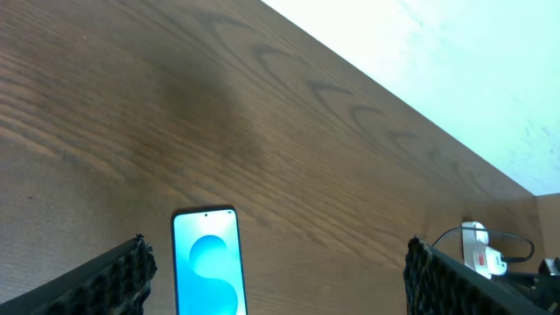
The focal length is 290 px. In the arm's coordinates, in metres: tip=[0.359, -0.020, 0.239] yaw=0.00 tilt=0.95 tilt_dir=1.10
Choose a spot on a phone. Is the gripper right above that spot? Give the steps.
Phone: pixel (205, 227)
Where the gripper would land: (152, 259)
Offset right in the image ~ 0.050 m
Offset up in the image ~ 0.036 m
Image right, in the arm's axes = (cos(yaw), sin(yaw)) = (cos(0.00), sin(0.00)) = (1.000, 0.000)
Image up, in the arm's axes = (-sin(yaw), cos(yaw)) = (0.000, 1.000)
Move = offset right * image right + offset up * image up = 0.050 * (1.000, 0.000) + 0.036 * (0.000, 1.000) = (0.050, 0.036) m
New position = tip + move = (0.359, -0.020) + (0.050, 0.036) = (0.409, 0.016) m
Length of the move = sqrt(0.050**2 + 0.036**2) = 0.062 m
Lined up (within 0.02 m)? 0.062 >= 0.02, so no
